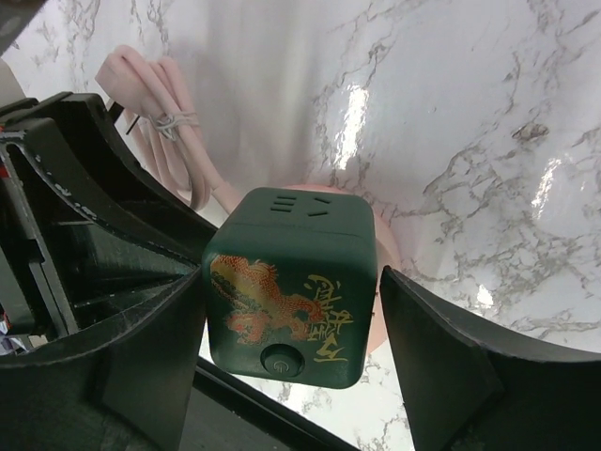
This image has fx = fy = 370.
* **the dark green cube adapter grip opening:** 2.2 inches
